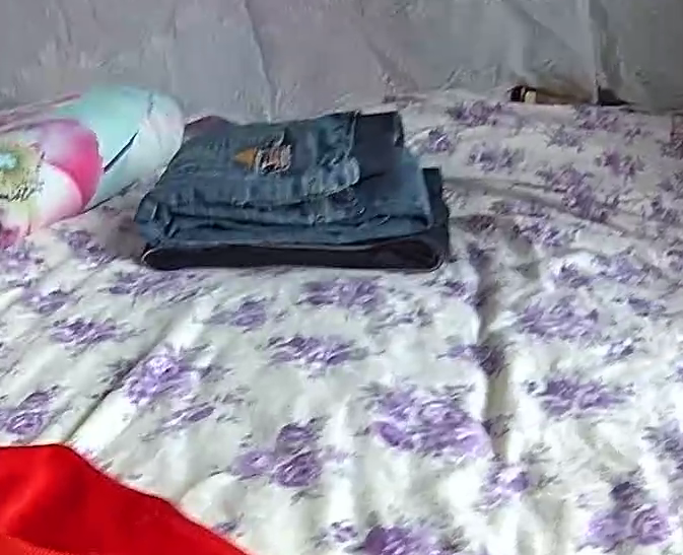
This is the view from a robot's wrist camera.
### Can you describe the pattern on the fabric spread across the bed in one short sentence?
It has clusters of purple flowers scattered over a white background.

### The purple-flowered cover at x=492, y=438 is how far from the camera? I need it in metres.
around 0.291 m

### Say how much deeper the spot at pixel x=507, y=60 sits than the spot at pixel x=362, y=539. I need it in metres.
around 0.552 m

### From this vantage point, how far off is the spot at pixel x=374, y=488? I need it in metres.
around 0.248 m

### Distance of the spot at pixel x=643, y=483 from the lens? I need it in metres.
around 0.260 m

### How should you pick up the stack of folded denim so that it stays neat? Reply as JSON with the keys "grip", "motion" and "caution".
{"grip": "support the stack from underneath, holding all the layers together", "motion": "lift slowly and keep it level", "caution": "don't pull on a single layer, or the stack may unfold or slide apart"}

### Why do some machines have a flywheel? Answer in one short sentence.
A flywheel stores rotational energy and helps keep the machine's speed steady.

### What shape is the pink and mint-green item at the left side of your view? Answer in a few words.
Rounded, like a roll or bolster

